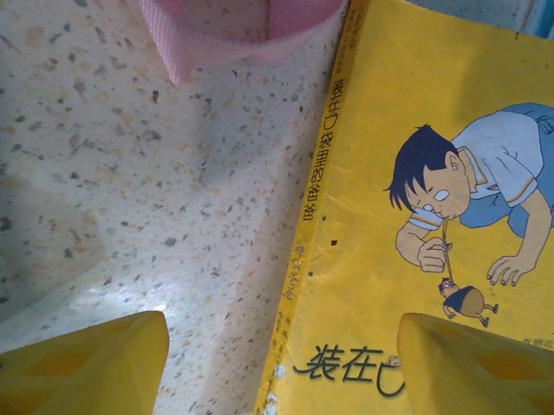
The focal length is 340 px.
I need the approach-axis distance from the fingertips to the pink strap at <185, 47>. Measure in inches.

1.2

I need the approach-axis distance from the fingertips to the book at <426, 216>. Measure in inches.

2.5

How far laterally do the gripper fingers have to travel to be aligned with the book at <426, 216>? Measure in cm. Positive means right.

6.3

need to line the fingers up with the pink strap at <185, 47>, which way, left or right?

left

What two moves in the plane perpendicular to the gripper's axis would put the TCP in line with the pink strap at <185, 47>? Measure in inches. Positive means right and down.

-1.0, -2.8

